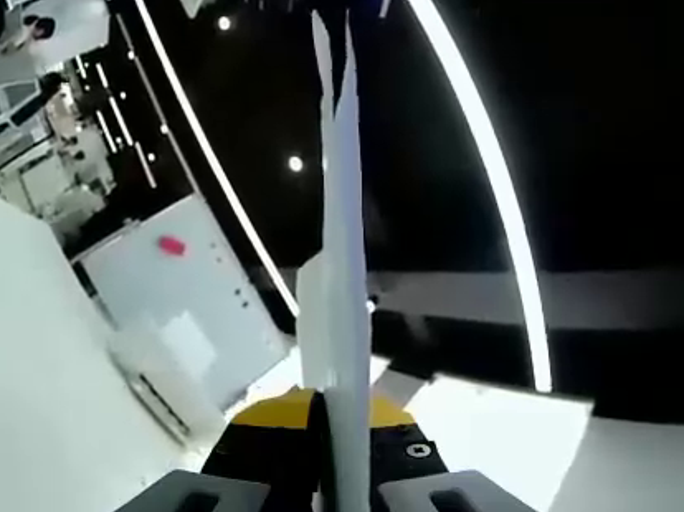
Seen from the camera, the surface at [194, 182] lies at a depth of 200 inches.
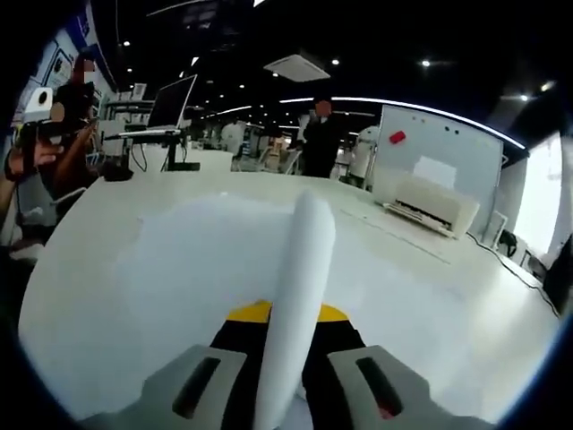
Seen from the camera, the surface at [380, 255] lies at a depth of 10 inches.
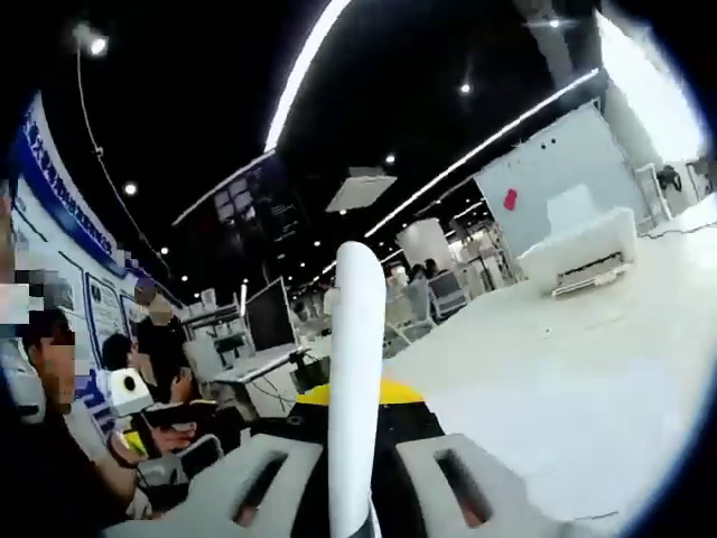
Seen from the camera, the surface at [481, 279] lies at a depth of 140 inches.
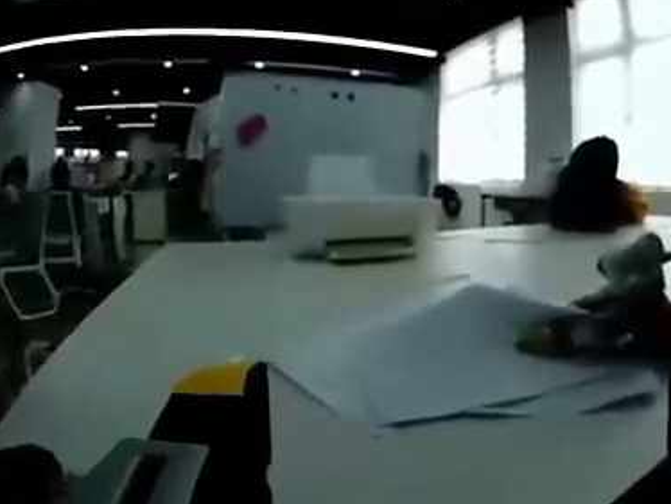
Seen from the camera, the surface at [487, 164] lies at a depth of 152 inches.
